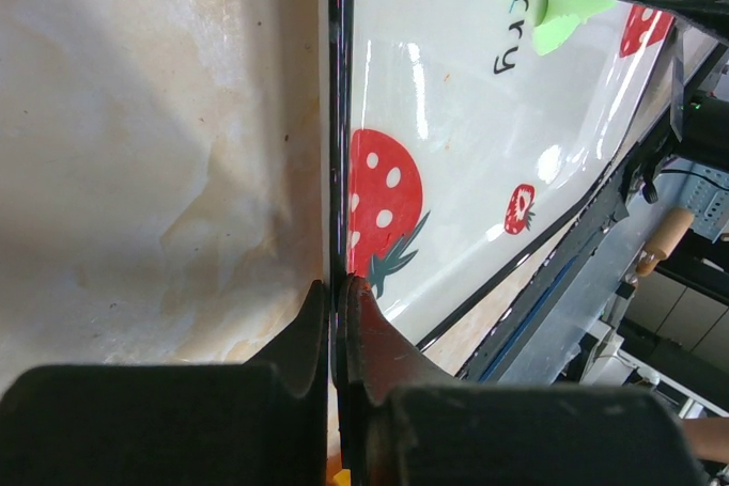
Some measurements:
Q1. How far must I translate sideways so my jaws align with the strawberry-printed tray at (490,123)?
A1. 6.1 centimeters to the right, roughly.

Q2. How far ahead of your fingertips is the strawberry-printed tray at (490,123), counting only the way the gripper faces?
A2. Something like 7.5 centimeters.

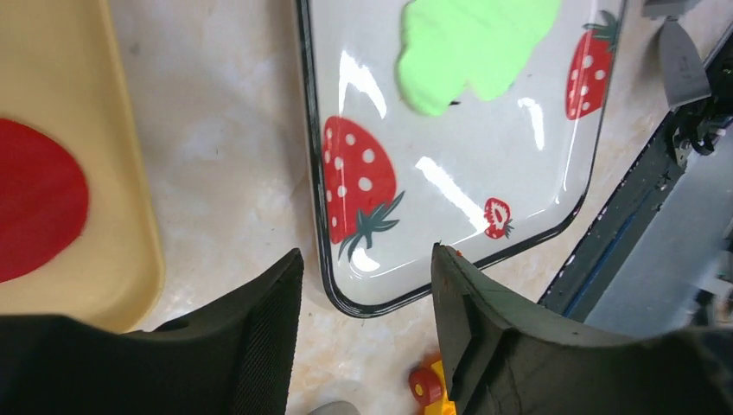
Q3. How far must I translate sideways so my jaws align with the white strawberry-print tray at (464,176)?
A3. 6.5 centimeters to the right, roughly.

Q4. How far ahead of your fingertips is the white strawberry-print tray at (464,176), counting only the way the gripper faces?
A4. Something like 10.5 centimeters.

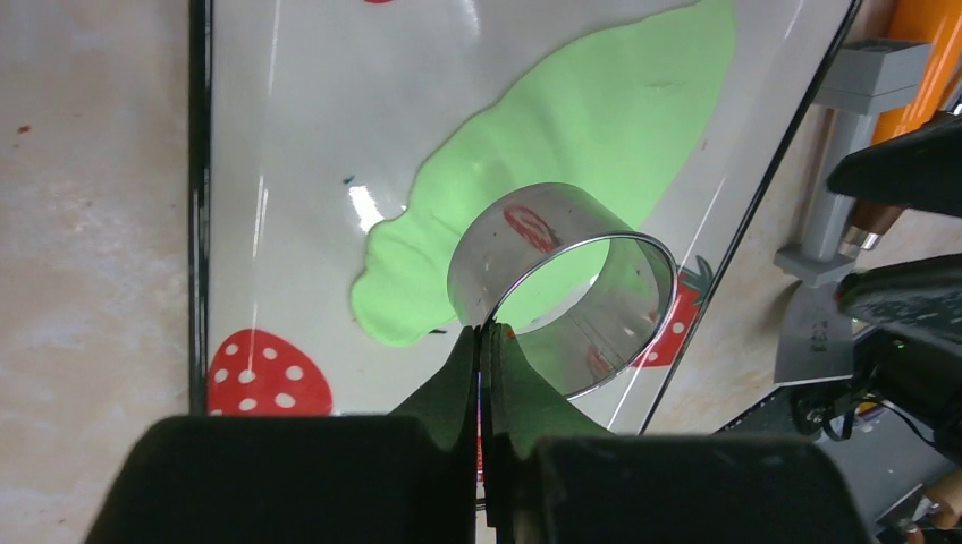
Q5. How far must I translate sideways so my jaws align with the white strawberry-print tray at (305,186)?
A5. 7.0 centimeters to the left, roughly.

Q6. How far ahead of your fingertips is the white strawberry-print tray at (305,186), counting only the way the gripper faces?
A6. Something like 6.3 centimeters.

